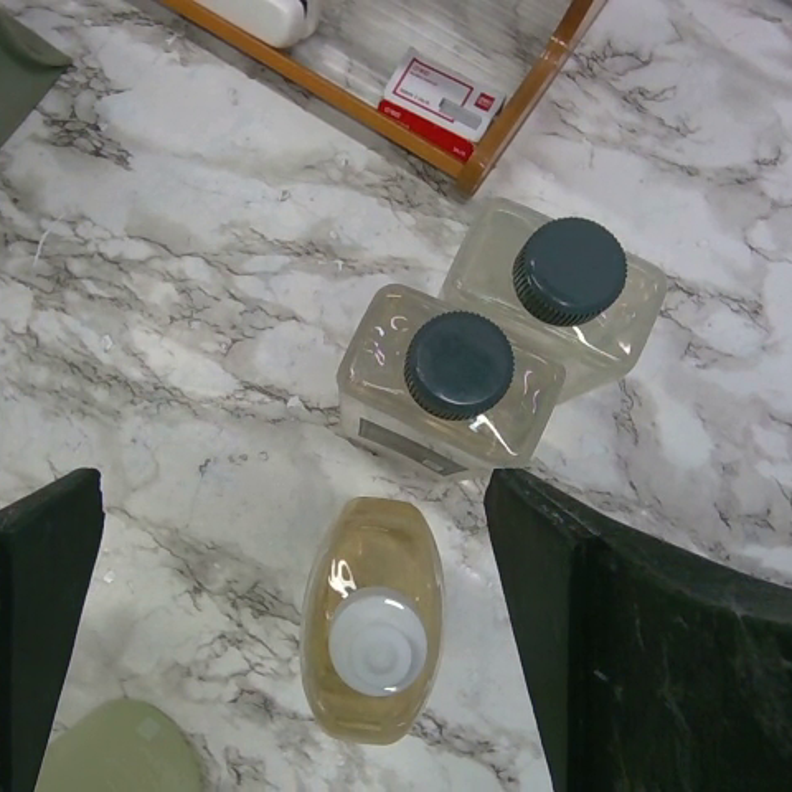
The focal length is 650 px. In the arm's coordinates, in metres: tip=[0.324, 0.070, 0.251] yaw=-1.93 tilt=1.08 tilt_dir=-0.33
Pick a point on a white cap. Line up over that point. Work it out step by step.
White cap: at (378, 639)
Going straight down, the gripper lands at: (323, 508)
Gap right in the image ~ 0.022 m
Gap up in the image ~ -0.044 m
Image right, in the arm's axes = (cos(yaw), sin(yaw)) = (cos(-1.93), sin(-1.93)) = (-0.352, -0.936)
Image up, in the arm's axes = (-sin(yaw), cos(yaw)) = (0.936, -0.352)
Move = gap right * image right + gap up * image up = 0.022 * (-0.352, -0.936) + (-0.044) * (0.936, -0.352) = (-0.049, -0.005) m
Target = tip + move = (0.324, 0.070) + (-0.049, -0.005) = (0.275, 0.065) m
Distance to move = sqrt((-0.049)**2 + (-0.005)**2) = 0.049 m
Lined up already (within 0.02 m)? 0.049 >= 0.02, so no
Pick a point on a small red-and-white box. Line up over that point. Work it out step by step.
Small red-and-white box: at (433, 99)
Going straight down, the gripper lands at: (323, 508)
Gap right in the image ~ 0.070 m
Gap up in the image ~ 0.246 m
Image right, in the arm's axes = (cos(yaw), sin(yaw)) = (cos(-1.93), sin(-1.93)) = (-0.352, -0.936)
Image up, in the arm's axes = (-sin(yaw), cos(yaw)) = (0.936, -0.352)
Move = gap right * image right + gap up * image up = 0.070 * (-0.352, -0.936) + 0.246 * (0.936, -0.352) = (0.206, -0.152) m
Target = tip + move = (0.324, 0.070) + (0.206, -0.152) = (0.530, -0.082) m
Distance to move = sqrt(0.206**2 + (-0.152)**2) = 0.256 m
Lined up already (within 0.02 m)? 0.256 >= 0.02, so no
